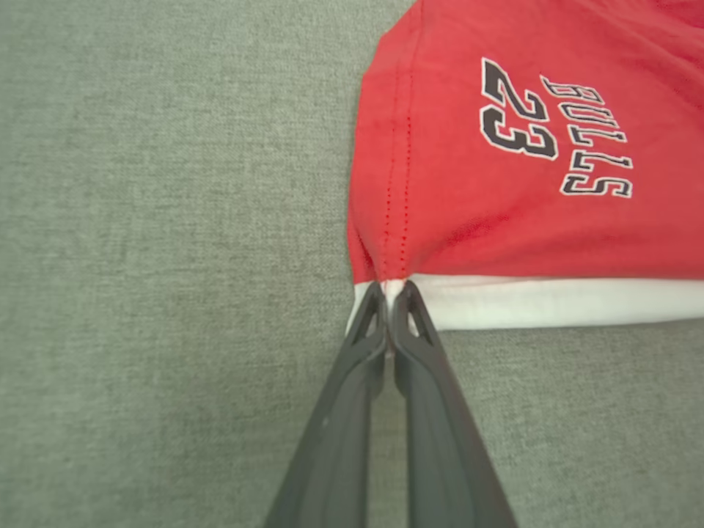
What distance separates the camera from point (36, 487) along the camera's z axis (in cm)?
7.9

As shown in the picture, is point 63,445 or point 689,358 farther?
point 689,358

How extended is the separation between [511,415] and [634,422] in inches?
1.66

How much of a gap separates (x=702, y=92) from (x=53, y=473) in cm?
25.3

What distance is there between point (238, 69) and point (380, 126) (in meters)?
0.056

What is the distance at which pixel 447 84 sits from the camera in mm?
109

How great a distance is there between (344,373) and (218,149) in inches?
3.09

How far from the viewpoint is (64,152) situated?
10.5 cm

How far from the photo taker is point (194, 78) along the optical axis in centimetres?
11.8

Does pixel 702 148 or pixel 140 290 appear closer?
pixel 140 290

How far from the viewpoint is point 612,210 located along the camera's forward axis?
0.107 meters

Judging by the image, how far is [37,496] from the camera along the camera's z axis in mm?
79

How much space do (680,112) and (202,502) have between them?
0.698ft

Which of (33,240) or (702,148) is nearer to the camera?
(33,240)

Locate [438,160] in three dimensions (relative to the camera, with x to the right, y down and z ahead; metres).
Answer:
(0.024, -0.029, 0.099)

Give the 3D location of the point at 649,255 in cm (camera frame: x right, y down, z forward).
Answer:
(9.7, -0.3, 10.7)

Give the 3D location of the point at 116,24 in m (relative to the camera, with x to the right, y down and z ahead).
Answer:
(-0.082, -0.083, 0.125)

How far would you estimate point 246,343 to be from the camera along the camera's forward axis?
0.093 metres

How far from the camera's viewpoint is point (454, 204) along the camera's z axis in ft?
0.316

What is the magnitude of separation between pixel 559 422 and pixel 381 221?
7.6 centimetres

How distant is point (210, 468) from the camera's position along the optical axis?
0.084 m
